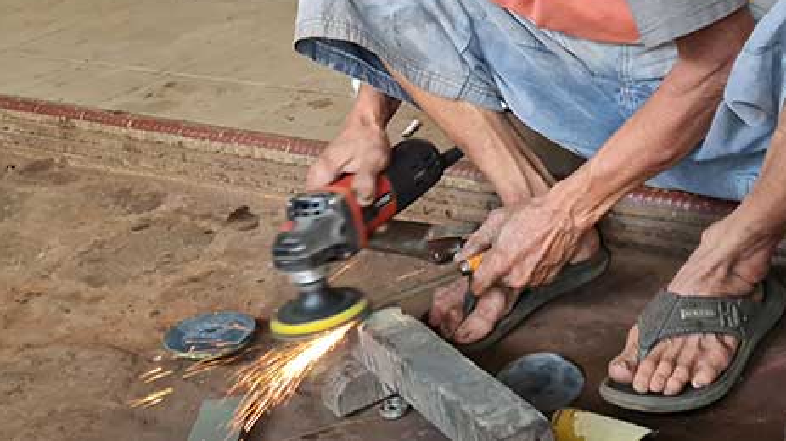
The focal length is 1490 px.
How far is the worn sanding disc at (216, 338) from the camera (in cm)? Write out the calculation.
Endpoints: (162, 343), (258, 328)
Physical span ≈ 16.9 cm
Apparent span = √((258 - 162)² + (343 - 328)²) = 97 px
Distance = focal length × physical span / apparent span = 1490 × 16.9 / 97 = 259.6 cm
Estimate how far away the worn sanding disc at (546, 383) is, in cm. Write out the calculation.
Endpoints: (515, 358), (573, 404)
Physical span ≈ 11.6 cm
Apparent span = √((573 - 515)² + (404 - 358)²) = 74 px
Distance = focal length × physical span / apparent span = 1490 × 11.6 / 74 = 233.6 cm
